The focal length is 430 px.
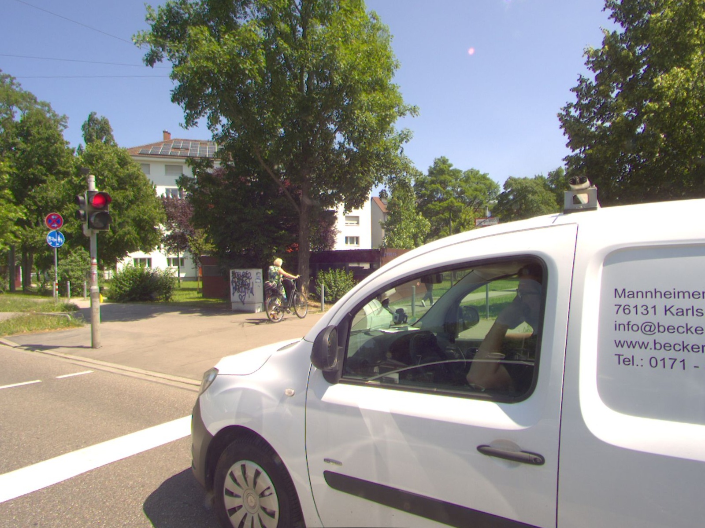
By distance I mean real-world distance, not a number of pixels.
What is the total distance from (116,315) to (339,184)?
8.48 metres

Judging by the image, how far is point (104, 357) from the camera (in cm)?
786

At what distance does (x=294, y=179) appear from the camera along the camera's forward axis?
51.0 feet

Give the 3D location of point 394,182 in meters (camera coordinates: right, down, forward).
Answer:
(1.80, -3.39, 18.70)

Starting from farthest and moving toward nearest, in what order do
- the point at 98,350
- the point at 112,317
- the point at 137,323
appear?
the point at 112,317, the point at 137,323, the point at 98,350

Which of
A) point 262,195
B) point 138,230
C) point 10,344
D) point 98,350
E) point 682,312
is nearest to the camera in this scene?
point 682,312

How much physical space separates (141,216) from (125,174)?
290cm

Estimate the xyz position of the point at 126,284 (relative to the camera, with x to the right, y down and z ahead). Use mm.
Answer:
(-10207, 915, 19520)

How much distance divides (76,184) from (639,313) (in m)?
35.3

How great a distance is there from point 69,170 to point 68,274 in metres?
13.8

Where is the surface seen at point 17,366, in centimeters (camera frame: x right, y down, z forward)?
(-554, 163, 715)

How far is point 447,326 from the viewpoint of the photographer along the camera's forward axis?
326 cm

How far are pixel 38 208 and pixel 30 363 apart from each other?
31.7 m

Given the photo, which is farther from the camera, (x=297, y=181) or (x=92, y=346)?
(x=297, y=181)

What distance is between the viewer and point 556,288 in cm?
154

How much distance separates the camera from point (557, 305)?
4.95 ft

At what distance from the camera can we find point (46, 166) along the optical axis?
35108mm

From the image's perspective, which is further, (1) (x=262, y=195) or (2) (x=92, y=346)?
(1) (x=262, y=195)

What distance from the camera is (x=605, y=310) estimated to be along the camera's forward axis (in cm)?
145

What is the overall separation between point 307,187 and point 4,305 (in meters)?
12.4

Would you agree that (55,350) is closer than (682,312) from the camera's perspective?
No

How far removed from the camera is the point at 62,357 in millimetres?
8031

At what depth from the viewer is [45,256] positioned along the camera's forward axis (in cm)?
2882
